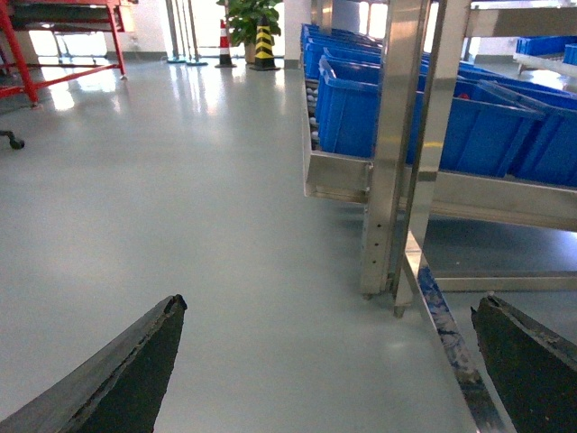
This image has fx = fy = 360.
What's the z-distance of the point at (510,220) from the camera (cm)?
Looks like 85.3 cm.
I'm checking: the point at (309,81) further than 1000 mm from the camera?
yes
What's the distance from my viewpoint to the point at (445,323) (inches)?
22.6 in from the camera.
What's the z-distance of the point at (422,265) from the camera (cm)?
About 71.5 cm.
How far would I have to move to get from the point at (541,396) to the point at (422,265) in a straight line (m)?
roughly 0.673 m
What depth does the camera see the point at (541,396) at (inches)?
Roughly 3.0 in.
